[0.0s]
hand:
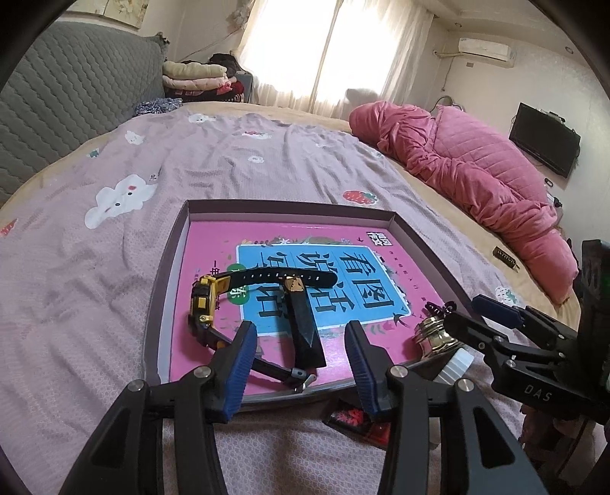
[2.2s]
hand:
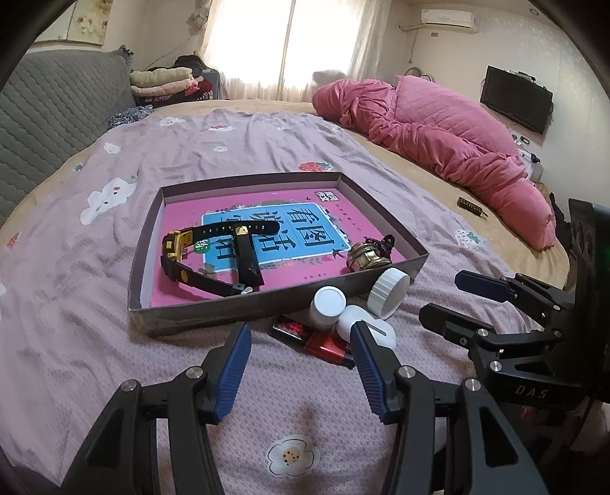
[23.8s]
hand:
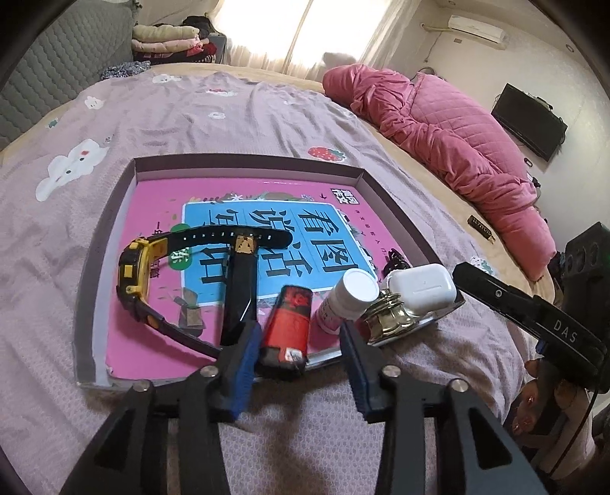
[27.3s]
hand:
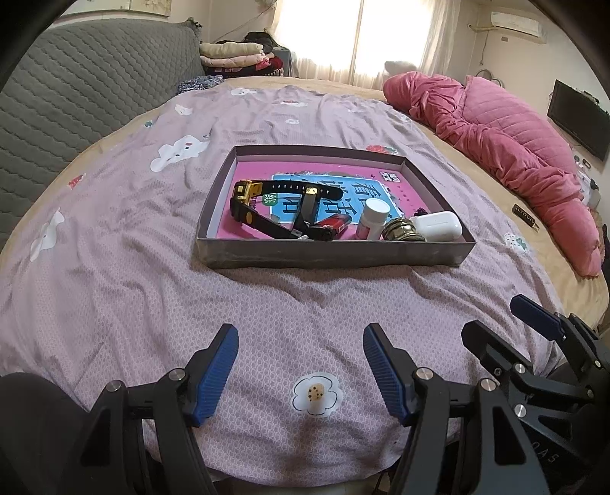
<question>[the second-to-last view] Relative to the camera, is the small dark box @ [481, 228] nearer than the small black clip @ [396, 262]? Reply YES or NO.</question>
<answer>NO</answer>
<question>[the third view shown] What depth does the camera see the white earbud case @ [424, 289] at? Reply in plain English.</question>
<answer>I'd say 6.9 inches.</answer>
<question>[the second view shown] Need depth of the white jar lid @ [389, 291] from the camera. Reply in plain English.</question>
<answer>Close to 7.7 inches.</answer>
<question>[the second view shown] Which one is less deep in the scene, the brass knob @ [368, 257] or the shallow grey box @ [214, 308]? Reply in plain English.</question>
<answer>The shallow grey box is in front.</answer>
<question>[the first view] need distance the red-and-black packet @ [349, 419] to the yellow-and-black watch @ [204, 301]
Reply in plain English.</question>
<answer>I'd say 5.1 inches.</answer>
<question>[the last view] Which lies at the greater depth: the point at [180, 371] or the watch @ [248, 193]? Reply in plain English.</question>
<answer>The watch @ [248, 193], it's more distant.</answer>
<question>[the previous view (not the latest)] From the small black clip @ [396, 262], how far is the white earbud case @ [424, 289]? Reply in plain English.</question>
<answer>About 2.3 inches apart.</answer>
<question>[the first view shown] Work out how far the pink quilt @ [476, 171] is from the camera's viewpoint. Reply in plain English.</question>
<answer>Depth: 23.2 inches.</answer>
